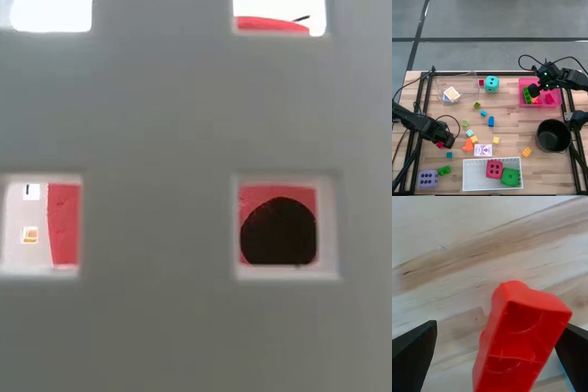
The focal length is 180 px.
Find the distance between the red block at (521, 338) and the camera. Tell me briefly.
It's about 0.083 m away.
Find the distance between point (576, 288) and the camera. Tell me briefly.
It's about 0.117 m away.
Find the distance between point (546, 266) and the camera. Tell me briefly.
It's about 0.109 m away.
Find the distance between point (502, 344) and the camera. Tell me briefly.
It's about 0.084 m away.
